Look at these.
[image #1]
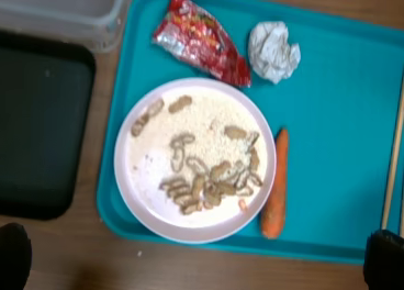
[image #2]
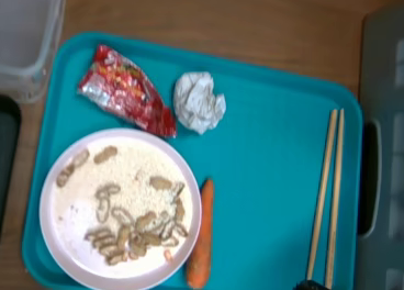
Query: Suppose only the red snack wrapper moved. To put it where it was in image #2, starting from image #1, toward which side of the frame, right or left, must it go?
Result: left
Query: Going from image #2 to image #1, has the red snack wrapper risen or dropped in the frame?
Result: risen
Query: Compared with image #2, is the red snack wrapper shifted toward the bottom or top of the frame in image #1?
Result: top
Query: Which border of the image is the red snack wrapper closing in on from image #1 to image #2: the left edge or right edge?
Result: left edge
